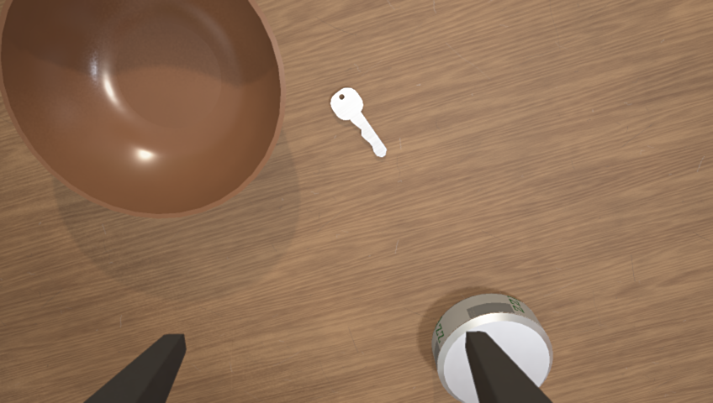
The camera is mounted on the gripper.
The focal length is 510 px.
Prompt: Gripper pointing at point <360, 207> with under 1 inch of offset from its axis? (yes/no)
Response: No.

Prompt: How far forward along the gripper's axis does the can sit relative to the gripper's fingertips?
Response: About 7.3 inches.

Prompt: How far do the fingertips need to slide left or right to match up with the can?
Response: 4.5 inches right or so.

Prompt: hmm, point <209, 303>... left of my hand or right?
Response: Left, judging by the image.

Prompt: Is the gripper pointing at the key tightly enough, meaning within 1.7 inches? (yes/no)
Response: Yes.

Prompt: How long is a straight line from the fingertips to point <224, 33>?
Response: Around 9.2 inches to point <224, 33>.

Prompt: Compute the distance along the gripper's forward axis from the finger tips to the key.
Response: About 8.5 inches, forward only.

